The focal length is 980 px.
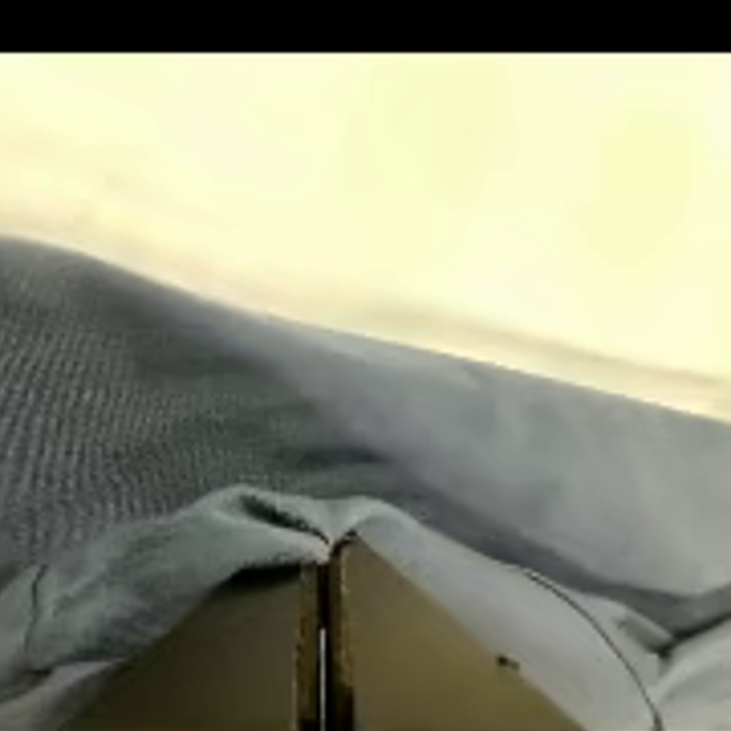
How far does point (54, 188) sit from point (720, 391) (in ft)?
0.738

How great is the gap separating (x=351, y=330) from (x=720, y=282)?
138mm

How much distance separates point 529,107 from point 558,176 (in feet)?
0.070

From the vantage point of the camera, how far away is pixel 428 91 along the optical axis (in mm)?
221

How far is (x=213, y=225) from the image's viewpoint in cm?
19.9

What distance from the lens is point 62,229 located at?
0.594ft

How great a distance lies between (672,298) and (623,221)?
34mm

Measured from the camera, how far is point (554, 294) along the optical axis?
10.32 inches

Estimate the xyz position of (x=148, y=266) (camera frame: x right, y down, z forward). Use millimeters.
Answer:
(-43, -20, 193)

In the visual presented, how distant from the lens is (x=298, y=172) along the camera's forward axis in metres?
0.209

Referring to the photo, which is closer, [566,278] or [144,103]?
[144,103]

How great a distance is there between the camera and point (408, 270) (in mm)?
231

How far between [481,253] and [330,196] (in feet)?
0.155

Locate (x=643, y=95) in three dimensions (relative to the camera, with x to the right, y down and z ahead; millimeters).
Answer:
(73, -71, 262)

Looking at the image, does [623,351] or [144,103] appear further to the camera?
[623,351]

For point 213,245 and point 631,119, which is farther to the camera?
point 631,119

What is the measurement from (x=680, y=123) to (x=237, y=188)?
0.457 ft

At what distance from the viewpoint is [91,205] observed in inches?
7.21

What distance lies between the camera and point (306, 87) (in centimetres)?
20.4

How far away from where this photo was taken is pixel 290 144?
0.206 m

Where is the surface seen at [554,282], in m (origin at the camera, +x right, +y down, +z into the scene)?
(0.050, -0.022, 0.261)
